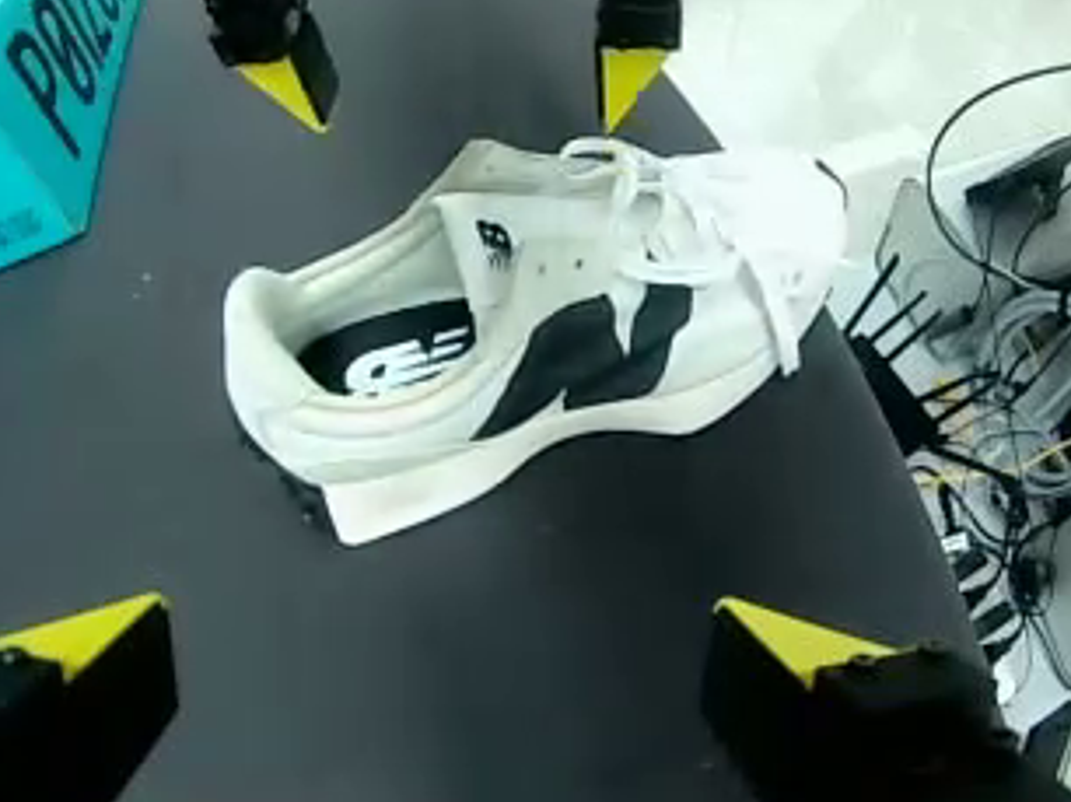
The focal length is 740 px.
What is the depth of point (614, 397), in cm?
29.6
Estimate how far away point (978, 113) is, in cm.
134.8
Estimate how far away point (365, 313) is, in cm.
31.3
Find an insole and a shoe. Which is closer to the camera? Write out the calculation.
Insole: pixel (393, 351), depth ≈ 31.1 cm
Shoe: pixel (596, 285), depth ≈ 26.5 cm
Compare the depths: 26.5 < 31.1
Answer: shoe
